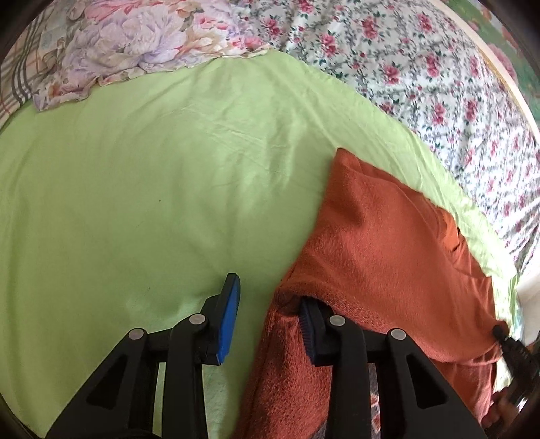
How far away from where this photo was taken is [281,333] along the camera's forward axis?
0.106 metres

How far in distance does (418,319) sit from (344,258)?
102mm

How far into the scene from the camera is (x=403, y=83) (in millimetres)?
283

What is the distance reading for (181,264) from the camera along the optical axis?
113 mm

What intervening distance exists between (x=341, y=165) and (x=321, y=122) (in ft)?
0.369

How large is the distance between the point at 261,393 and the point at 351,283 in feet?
0.286

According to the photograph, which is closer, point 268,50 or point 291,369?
point 291,369

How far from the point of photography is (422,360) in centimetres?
4.6

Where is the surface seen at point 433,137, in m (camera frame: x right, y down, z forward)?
(0.390, -0.209, 0.334)

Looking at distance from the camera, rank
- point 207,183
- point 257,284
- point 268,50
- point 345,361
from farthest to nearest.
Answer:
point 268,50, point 207,183, point 257,284, point 345,361

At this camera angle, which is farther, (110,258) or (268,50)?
(268,50)

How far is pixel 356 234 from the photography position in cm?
14.5

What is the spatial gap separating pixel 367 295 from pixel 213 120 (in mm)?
214

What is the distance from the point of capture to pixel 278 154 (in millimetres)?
200

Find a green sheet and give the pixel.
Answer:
(134,202)

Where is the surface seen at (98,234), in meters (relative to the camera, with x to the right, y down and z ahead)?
(-0.103, 0.004, 0.098)

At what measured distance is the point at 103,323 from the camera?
0.250 feet

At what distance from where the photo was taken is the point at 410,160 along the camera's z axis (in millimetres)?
307
